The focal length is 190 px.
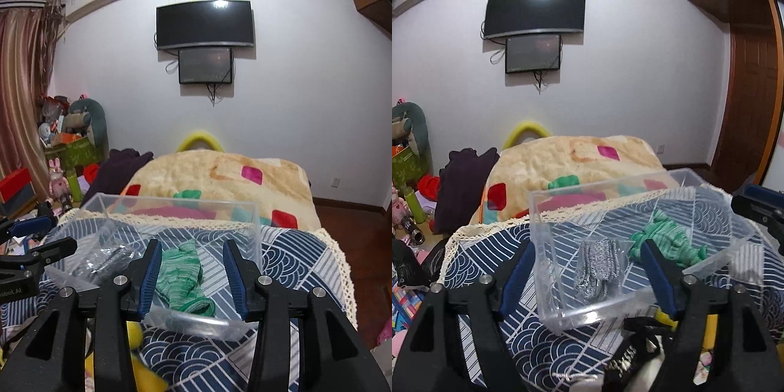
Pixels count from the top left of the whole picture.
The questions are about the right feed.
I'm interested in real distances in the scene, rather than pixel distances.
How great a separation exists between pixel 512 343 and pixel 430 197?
0.890 m

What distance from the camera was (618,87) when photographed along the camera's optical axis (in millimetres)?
1330

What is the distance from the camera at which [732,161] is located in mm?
1656

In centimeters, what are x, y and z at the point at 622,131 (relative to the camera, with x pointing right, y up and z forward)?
(30.3, 57.8, 157.1)

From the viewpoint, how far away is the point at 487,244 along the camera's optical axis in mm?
245

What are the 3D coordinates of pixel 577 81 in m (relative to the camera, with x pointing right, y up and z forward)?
(-0.078, 0.881, 1.226)

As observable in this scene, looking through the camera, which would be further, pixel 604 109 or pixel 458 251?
pixel 604 109

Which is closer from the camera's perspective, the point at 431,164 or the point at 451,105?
the point at 451,105

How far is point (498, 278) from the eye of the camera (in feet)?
0.244

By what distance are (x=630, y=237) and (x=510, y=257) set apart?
0.569 ft

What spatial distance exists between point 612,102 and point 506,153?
106.4 centimetres

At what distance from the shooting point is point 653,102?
147.6cm

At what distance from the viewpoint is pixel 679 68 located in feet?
4.271

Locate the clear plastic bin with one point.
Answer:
(552, 289)

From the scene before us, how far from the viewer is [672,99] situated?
1490 mm

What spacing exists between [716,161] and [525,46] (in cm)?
236.9

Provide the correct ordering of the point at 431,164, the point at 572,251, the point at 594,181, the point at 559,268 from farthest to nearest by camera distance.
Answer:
the point at 431,164 > the point at 594,181 > the point at 572,251 > the point at 559,268

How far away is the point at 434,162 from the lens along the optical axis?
1203mm
